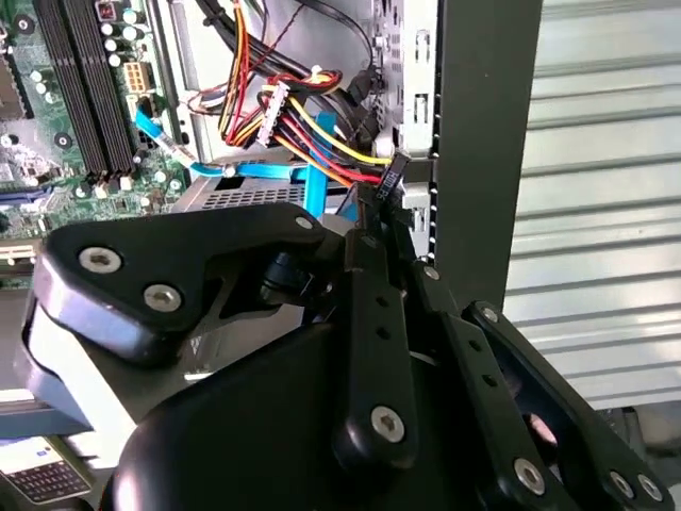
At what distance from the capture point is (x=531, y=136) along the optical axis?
354 mm

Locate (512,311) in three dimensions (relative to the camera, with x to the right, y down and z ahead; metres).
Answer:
(0.178, 0.060, 0.431)

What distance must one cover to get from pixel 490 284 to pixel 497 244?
0.071 feet

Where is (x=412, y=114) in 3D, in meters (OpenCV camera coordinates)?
(0.030, -0.057, 0.173)

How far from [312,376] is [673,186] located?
44.1 cm

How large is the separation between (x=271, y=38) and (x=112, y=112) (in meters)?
0.127

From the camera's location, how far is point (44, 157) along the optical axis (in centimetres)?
31.9

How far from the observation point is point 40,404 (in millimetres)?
219

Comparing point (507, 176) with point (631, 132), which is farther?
point (631, 132)

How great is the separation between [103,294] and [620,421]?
0.775m

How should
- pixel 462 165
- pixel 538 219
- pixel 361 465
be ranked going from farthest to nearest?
pixel 538 219 > pixel 462 165 > pixel 361 465

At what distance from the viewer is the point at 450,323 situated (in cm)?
10.1

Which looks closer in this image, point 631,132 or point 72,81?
point 72,81

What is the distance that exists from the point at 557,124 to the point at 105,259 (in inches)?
14.68

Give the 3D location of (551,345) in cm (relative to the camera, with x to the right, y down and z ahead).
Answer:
(23.0, 10.0, 45.2)

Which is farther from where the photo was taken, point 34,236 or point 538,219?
point 538,219

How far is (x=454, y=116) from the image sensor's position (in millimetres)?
169

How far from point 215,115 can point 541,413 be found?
0.962 feet

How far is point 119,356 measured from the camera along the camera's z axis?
2.66 inches

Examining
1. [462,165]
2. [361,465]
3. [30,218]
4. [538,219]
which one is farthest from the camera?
[538,219]

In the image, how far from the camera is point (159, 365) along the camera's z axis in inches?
2.79

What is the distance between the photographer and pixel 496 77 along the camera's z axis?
0.535 ft

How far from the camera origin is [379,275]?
4.22 inches
